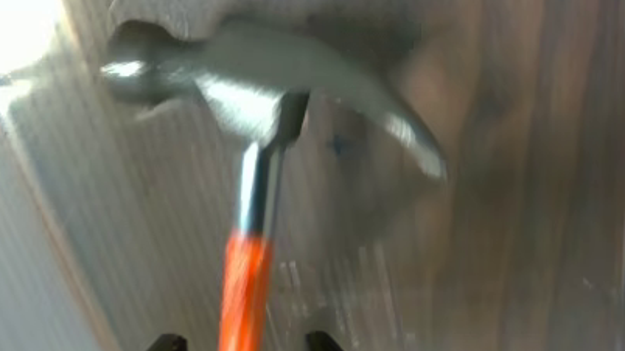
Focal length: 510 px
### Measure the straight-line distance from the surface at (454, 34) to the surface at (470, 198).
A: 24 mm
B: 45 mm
B

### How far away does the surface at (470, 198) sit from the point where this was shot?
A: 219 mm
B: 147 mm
B

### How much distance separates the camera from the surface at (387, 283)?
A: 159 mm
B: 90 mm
A

